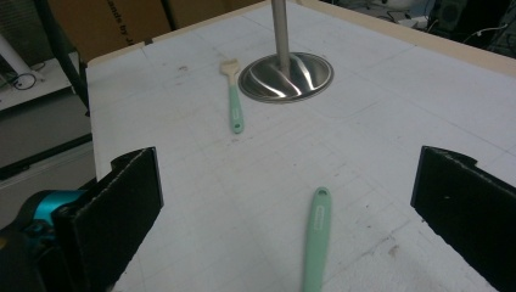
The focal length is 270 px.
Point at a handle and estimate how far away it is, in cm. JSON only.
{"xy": [318, 234], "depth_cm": 21.6}
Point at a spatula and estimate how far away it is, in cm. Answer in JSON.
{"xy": [230, 67], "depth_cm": 45.0}
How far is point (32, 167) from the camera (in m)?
1.319
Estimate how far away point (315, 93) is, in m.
0.365
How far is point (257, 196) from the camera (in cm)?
25.8
